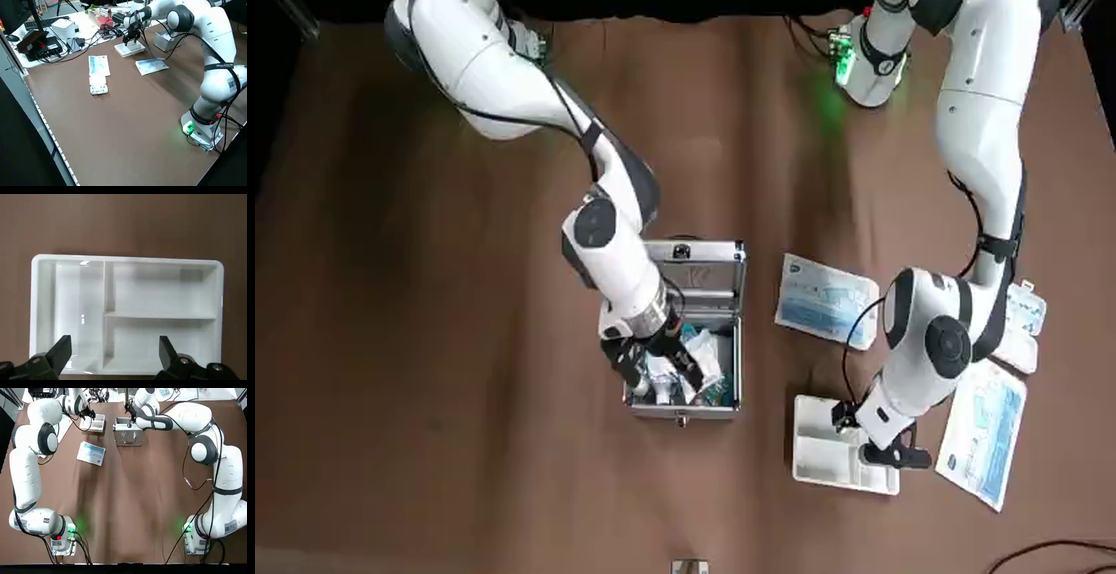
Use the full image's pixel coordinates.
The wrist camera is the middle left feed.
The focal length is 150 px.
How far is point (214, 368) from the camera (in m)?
0.088
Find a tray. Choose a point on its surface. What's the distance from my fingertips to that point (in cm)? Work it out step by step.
Where the fingertips would meet: at (116, 337), depth ≈ 15.6 cm
Tray: at (162, 318), depth ≈ 21.0 cm
Forward = object depth − fingertip depth = 21.0 − 15.6 = 5.4 cm
Right of the fingertips ≈ 6.2 cm
Down from the fingertips ≈ -1.0 cm
Straight-line distance = √(forward² + right² + down²) = √(5.4² + 6.2² + (-1.0)²) = 8.3 cm
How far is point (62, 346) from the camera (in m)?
0.120
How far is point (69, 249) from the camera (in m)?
0.214
